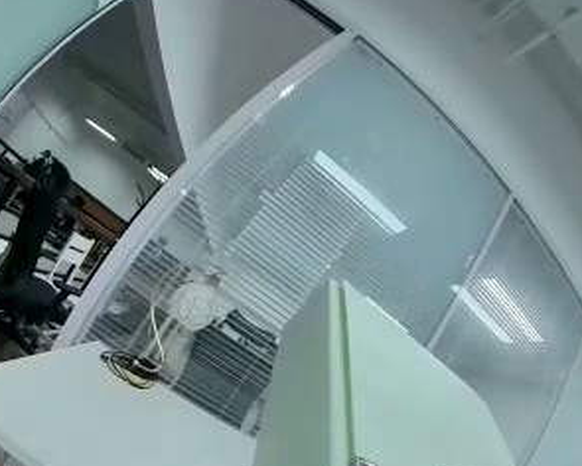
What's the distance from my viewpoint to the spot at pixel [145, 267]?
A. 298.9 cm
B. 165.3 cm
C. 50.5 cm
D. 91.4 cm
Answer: D.
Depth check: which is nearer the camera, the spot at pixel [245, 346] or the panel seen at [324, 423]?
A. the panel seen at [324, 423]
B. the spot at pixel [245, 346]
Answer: A.
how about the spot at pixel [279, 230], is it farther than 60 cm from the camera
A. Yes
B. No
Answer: A.
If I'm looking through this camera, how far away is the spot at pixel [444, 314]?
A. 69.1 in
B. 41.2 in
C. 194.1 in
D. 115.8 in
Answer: B.
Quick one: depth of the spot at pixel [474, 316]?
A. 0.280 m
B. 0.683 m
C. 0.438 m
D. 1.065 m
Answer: D.
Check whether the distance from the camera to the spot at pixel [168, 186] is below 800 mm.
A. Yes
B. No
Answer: B.
